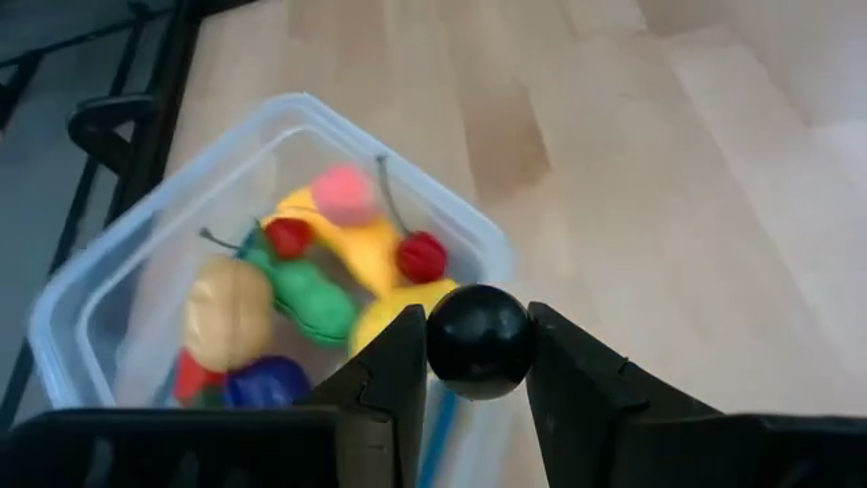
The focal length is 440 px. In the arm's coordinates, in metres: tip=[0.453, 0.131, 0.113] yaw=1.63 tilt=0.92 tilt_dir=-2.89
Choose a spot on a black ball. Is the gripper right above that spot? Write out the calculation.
Black ball: pixel (477, 340)
Where the gripper would land: (478, 324)
Offset right in the picture ≈ 0.002 m
Offset up in the picture ≈ -0.011 m
Picture right, in the arm's axes = (cos(yaw), sin(yaw)) = (cos(1.63), sin(1.63)) = (-0.059, 0.998)
Picture up, in the arm's axes = (-sin(yaw), cos(yaw)) = (-0.998, -0.059)
Move = offset right * picture right + offset up * picture up = 0.002 * (-0.059, 0.998) + (-0.011) * (-0.998, -0.059) = (0.011, 0.003) m
Goal = tip + move = (0.453, 0.131) + (0.011, 0.003) = (0.464, 0.134) m
Distance to move = sqrt(0.011^2 + 0.003^2) = 0.011 m
Lined up (within 0.02 m)? 0.011 < 0.02, so yes
